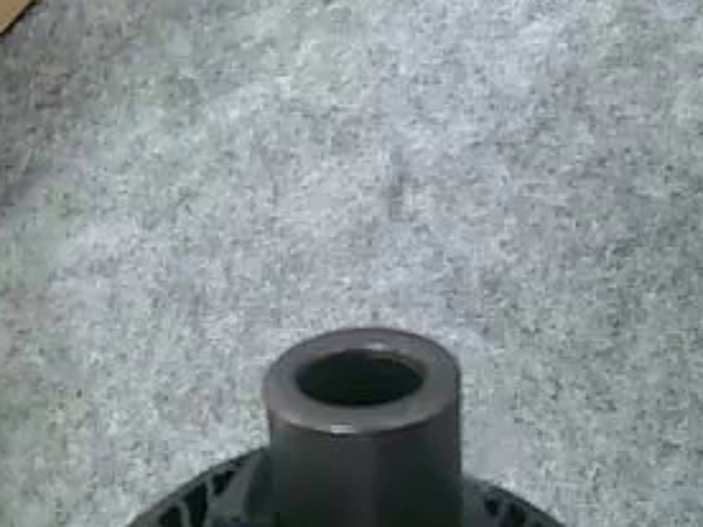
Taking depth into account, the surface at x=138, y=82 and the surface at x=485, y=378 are 0.122m apart.
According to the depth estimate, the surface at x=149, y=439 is 0.259m from the camera.
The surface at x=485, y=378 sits 0.231m from the camera.
